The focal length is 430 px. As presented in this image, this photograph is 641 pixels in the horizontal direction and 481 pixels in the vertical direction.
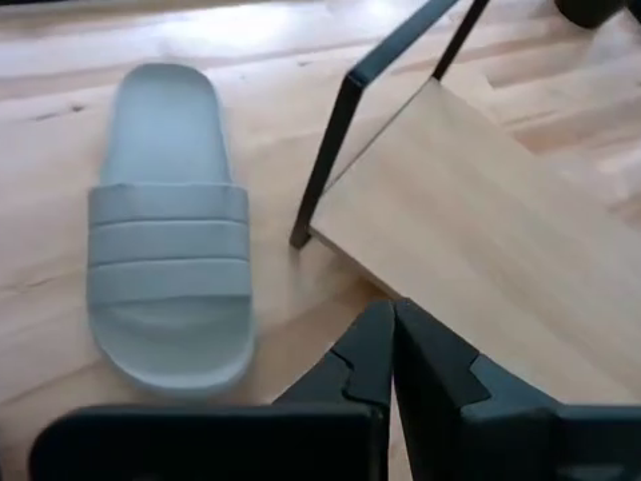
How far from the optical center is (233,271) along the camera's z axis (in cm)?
28.0

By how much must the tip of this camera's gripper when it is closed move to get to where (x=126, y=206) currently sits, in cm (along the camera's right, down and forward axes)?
(-13.6, -4.0, 16.2)

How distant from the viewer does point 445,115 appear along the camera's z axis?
0.376 metres

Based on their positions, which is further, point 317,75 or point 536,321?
point 317,75

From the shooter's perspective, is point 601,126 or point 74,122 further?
point 601,126

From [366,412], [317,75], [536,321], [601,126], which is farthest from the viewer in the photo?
[601,126]

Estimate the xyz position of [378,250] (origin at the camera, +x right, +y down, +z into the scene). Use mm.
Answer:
(43, 7, 310)

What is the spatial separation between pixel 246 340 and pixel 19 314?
0.482 ft

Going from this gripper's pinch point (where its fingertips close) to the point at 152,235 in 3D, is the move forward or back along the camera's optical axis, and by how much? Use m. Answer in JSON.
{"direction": "forward", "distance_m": 0.162}

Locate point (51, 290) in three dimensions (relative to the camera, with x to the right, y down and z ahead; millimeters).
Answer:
(-179, 34, 304)

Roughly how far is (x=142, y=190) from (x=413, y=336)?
0.234 m

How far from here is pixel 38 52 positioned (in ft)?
1.222

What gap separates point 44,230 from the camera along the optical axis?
31.9 centimetres

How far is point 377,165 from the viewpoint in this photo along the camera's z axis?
0.340 meters

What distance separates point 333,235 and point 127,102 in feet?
0.644

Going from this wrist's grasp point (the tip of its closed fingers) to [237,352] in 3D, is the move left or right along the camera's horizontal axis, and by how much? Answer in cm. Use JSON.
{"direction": "left", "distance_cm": 7.3}

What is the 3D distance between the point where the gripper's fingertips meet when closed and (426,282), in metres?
0.208

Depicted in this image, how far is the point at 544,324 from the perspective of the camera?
0.313m

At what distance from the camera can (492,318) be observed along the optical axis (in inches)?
12.05

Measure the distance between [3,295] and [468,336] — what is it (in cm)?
31.1

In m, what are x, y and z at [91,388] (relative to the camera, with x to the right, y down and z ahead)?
(-0.144, 0.094, 0.286)

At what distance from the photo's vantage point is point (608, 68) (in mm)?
535

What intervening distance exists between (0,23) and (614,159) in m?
0.612

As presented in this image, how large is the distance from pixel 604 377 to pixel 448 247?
15.3 centimetres

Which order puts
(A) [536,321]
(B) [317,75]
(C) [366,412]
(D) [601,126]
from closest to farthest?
1. (C) [366,412]
2. (A) [536,321]
3. (B) [317,75]
4. (D) [601,126]

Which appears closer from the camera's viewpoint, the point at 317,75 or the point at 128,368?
the point at 128,368

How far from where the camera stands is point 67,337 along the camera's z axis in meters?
0.295
